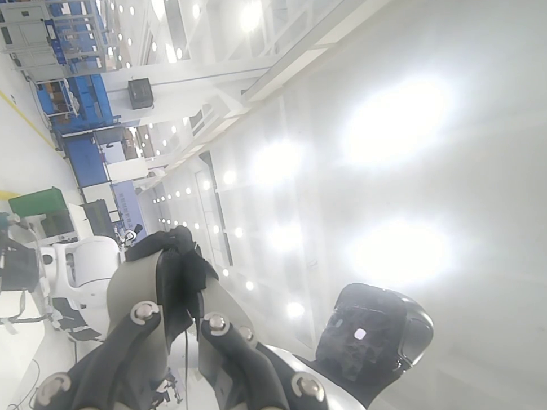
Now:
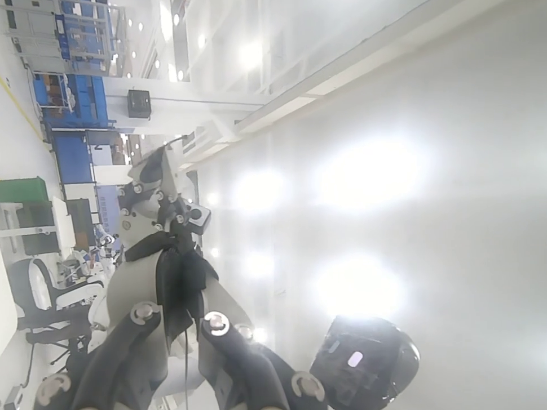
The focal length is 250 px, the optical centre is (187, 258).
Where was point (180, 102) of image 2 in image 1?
[182, 83]
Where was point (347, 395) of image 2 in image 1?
[352, 370]
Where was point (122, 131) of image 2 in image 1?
[128, 125]
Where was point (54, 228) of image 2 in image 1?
[74, 233]
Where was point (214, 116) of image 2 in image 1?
[219, 90]
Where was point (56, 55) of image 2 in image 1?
[53, 61]
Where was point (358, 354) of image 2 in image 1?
[361, 330]
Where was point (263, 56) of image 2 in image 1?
[263, 12]
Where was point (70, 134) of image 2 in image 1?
[79, 138]
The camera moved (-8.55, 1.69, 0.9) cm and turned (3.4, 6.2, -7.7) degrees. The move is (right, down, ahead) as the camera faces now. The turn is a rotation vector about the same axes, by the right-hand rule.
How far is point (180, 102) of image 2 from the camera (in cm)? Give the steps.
In image 1: (182, 83)
Lens distortion: small
With the camera's turn undone = (182, 83) rotated by (-3.4, -6.2, 7.7) degrees = (177, 103)
Parallax in x = 177 - 180 = -3 px, too small to triangulate
Depth by eye ≈ 659.9 cm
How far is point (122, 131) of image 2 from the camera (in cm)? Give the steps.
In image 1: (128, 125)
Lens distortion: small
With the camera's turn undone = (128, 125) rotated by (-3.4, -6.2, 7.7) degrees = (119, 132)
Parallax in x = 119 - 122 = -3 px, too small to triangulate
Depth by eye ≈ 650.1 cm
